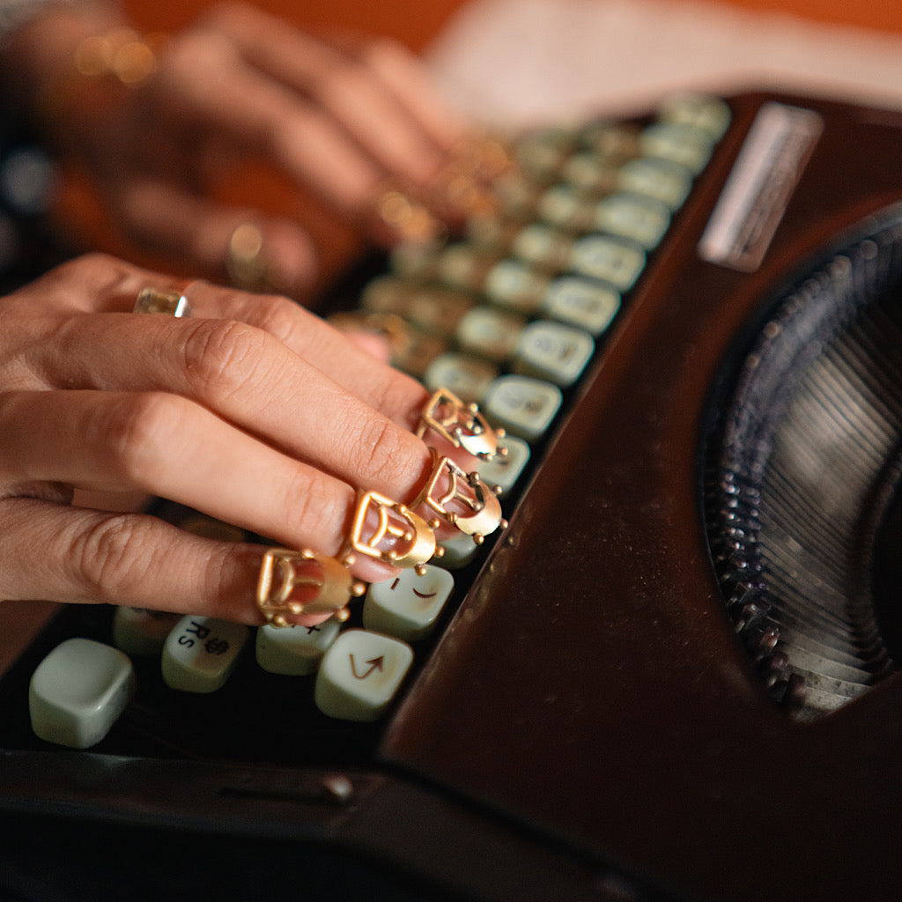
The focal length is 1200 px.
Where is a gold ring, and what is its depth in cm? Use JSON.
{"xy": [303, 586], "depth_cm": 15.7}
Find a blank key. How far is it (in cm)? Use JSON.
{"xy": [79, 692], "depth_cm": 15.9}
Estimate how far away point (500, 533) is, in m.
0.17
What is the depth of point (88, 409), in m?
0.16
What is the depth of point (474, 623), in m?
0.16
